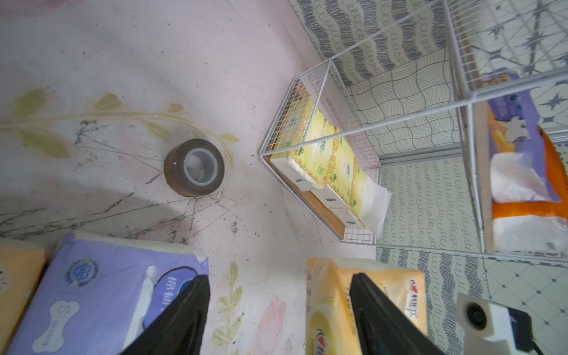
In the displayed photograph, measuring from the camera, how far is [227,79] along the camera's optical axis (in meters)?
0.280

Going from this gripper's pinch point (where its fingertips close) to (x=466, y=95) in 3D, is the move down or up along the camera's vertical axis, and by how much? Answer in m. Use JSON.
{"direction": "up", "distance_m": 0.107}

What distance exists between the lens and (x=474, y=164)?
198 millimetres

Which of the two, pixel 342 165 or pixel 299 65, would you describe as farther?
pixel 299 65

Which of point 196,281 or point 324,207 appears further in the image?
point 324,207

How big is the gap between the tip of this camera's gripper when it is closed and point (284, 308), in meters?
0.270

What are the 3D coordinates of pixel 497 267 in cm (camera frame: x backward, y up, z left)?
(-52.9, -23.6, -57.9)

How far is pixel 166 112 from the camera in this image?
0.705 feet

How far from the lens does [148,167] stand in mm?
197

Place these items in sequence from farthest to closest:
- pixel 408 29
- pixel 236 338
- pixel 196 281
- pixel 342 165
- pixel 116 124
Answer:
1. pixel 408 29
2. pixel 342 165
3. pixel 236 338
4. pixel 116 124
5. pixel 196 281

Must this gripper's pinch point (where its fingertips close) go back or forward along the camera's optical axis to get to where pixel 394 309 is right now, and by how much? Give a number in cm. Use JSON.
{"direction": "back", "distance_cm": 2.4}

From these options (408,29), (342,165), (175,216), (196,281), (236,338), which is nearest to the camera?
(196,281)

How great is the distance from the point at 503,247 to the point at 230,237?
39.3cm

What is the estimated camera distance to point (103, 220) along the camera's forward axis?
16.9cm

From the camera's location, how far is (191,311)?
7.8 cm

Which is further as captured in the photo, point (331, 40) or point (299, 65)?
point (331, 40)

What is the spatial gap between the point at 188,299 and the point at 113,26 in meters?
0.240

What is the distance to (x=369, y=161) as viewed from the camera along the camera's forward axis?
71.5 centimetres

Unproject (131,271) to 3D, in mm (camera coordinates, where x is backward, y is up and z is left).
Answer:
(-133, -62, 100)

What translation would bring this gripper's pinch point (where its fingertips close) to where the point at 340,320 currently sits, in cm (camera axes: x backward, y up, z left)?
(-4.6, -4.8, -4.3)

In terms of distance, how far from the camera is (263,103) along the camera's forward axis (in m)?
0.329

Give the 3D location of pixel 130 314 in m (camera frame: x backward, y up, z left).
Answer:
(-0.127, -0.085, 0.096)

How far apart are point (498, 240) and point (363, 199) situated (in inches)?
8.10

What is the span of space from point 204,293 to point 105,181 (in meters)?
0.149

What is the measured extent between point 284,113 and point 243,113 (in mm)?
82

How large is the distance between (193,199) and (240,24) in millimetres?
263

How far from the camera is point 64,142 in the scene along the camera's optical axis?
0.512 ft
